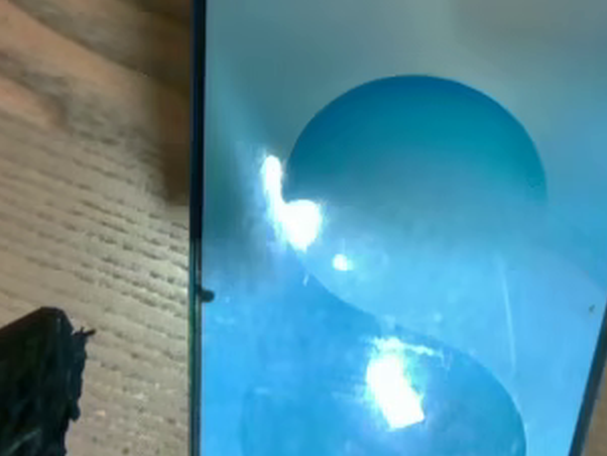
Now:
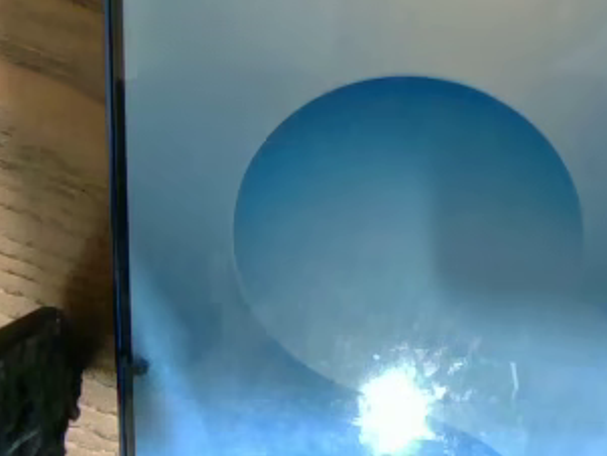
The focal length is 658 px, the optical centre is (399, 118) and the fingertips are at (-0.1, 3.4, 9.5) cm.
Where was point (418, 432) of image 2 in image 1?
[421, 349]
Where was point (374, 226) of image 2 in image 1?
[388, 188]
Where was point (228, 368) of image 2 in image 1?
[276, 298]
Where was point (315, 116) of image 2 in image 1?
[346, 104]
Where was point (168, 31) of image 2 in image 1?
[238, 40]
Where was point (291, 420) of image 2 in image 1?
[323, 340]
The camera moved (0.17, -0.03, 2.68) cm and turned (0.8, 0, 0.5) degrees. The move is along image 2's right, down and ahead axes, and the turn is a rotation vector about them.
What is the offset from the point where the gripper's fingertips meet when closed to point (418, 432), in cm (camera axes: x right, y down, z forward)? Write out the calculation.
Match in image 1: (421, 349)
Lens distortion: small
With the camera's turn undone = (421, 349) rotated by (-0.8, 0, -0.5) degrees = (423, 359)
Shift in y = 359 - 432 = -73 px
Pixels from centre = 359 - 118 = 241 px
Depth = (focal length · move down - pixels from centre · move ahead) / shift = (658 · (-0.03) - 241 · 2.68) / (-73) = (-19.74 - 645.88) / (-73) = -665.62 / (-73) = 9.1 cm
Right of the camera = (x - centre x) · depth / focal length = (418 - 399) · 9.1 / 658 = 0.3 cm
Down from the camera = (y - centre y) · depth / focal length = (432 - 118) · 9.1 / 658 = 4.3 cm
Offset = (right, down, depth) - fingertips = (0.3, 4.3, 9.1) - (-0.1, 3.4, 9.5) = (0.4, 0.9, -0.4) cm
Between the fingers? yes
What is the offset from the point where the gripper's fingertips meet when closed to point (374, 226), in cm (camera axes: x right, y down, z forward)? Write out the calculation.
Match in image 1: (388, 188)
Lens distortion: small
With the camera's turn undone = (388, 188) rotated by (-0.8, 0, -0.5) degrees = (389, 197)
Shift in y = 197 - 226 = -29 px
Pixels from centre = 197 - 118 = 79 px
Depth = (focal length · move down - pixels from centre · move ahead) / shift = (658 · (-0.03) - 79 · 2.68) / (-29) = (-19.74 - 211.72) / (-29) = -231.46 / (-29) = 8.0 cm
Right of the camera = (x - centre x) · depth / focal length = (374 - 399) · 8.0 / 658 = -0.3 cm
Down from the camera = (y - centre y) · depth / focal length = (226 - 118) · 8.0 / 658 = 1.3 cm
Offset = (right, down, depth) - fingertips = (-0.3, 1.3, 8.0) - (-0.1, 3.4, 9.5) = (-0.2, -2.1, -1.5) cm
Between the fingers? no
